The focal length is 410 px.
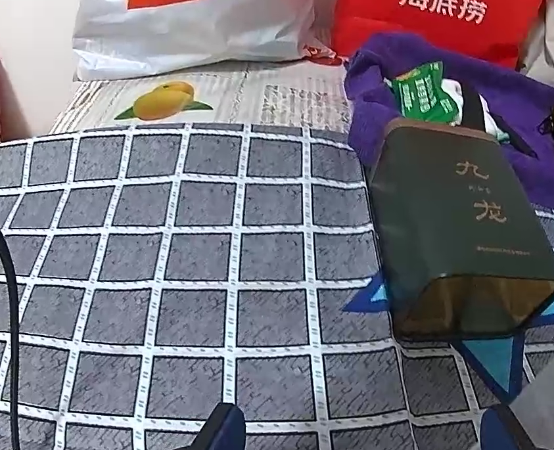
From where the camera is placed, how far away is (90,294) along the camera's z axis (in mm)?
212

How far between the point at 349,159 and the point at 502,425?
0.739 ft

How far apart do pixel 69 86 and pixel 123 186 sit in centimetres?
36.3

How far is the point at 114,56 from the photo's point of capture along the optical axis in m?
0.369

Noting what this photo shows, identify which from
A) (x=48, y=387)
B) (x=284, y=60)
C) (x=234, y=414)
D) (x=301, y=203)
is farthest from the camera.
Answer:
(x=284, y=60)

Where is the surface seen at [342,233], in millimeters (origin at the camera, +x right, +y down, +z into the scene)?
(39, 5, 242)

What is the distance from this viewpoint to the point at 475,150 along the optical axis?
21.7cm

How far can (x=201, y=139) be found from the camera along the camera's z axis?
278mm

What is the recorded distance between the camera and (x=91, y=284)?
0.712 feet

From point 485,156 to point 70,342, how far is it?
0.836 ft

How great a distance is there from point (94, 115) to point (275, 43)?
18.5 centimetres

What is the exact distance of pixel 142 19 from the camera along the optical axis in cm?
32.8

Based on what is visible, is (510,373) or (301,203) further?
(301,203)

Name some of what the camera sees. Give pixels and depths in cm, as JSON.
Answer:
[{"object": "grey checked bedspread", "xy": [138, 256], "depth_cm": 23.0}]

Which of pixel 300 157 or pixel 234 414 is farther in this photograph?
pixel 300 157

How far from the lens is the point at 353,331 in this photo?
196 mm

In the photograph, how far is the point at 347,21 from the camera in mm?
416

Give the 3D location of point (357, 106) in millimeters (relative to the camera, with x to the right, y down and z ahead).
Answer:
(49, -79, 252)
